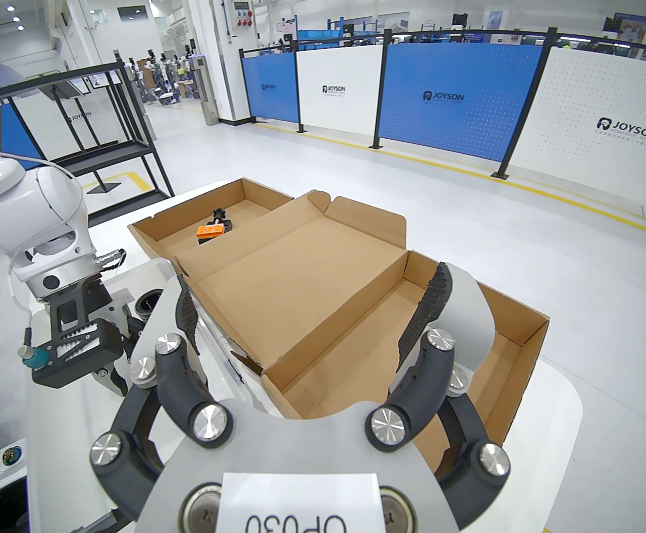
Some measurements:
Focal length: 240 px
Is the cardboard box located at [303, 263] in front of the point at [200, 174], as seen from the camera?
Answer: Yes
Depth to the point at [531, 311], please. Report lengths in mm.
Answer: I'd estimate 316 mm.
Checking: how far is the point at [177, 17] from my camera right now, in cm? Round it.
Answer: The point at [177, 17] sits about 440 cm away.
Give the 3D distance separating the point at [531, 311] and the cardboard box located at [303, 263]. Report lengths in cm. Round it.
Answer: Around 35 cm.
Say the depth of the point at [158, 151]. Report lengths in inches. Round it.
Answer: It's about 147 in away.
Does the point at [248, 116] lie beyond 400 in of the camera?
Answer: No
